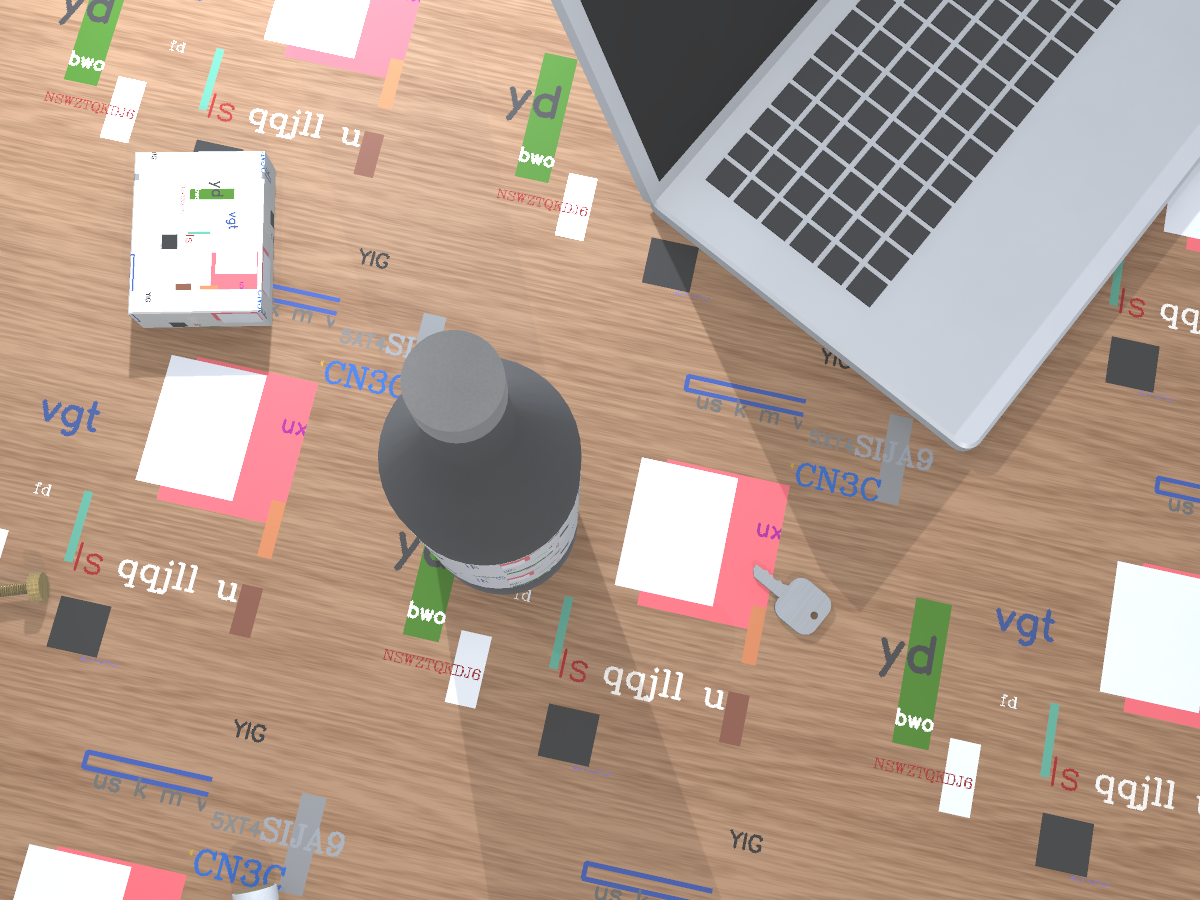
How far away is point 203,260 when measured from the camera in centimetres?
65.7

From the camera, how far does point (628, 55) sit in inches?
23.94

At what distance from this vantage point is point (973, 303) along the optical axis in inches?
26.67

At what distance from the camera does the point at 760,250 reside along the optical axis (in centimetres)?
68.0

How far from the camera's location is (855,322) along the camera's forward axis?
26.53 inches

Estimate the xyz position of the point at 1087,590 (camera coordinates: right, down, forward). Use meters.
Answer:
(0.252, 0.073, 0.662)

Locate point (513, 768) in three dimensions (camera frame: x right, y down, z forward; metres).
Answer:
(-0.043, 0.159, 0.638)

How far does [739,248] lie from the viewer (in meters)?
0.680

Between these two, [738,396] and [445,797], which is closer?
[445,797]

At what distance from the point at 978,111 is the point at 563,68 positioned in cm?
22.8

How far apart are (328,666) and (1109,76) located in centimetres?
52.5

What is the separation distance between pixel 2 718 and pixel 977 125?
0.593 meters

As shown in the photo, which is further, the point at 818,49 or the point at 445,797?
the point at 818,49

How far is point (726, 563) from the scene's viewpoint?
0.660 m

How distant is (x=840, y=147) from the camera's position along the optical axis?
0.691m

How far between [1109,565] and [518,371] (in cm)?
36.3
